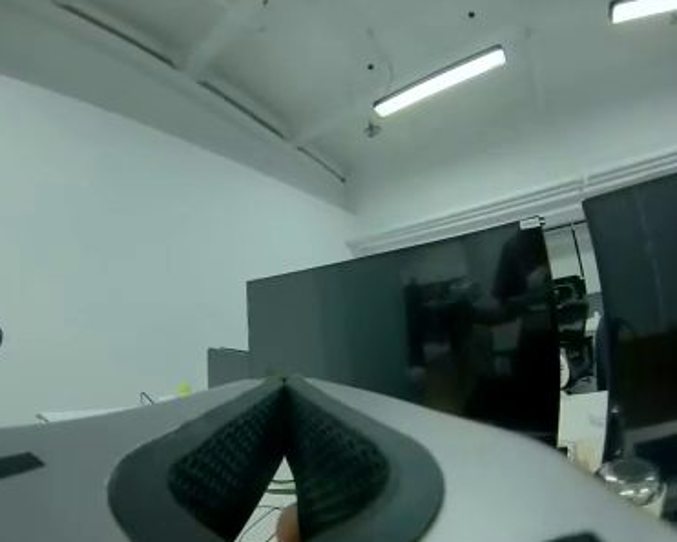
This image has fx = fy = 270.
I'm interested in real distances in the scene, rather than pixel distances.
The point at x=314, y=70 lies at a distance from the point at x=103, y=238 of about 246.7 centimetres.
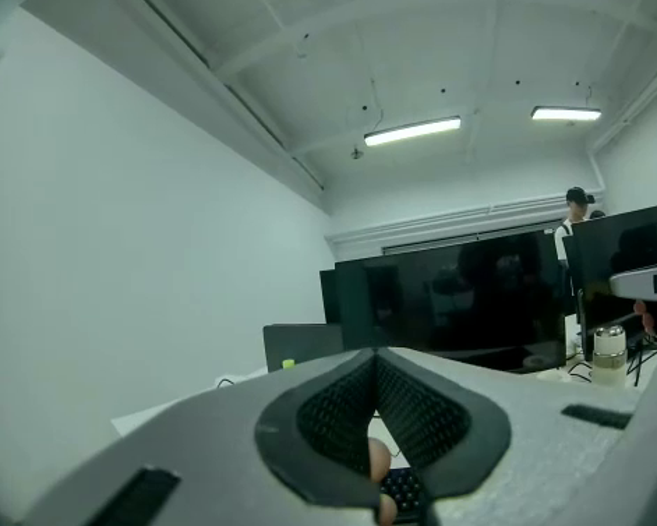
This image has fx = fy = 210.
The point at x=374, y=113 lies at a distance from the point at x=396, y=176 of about 128.8 centimetres.
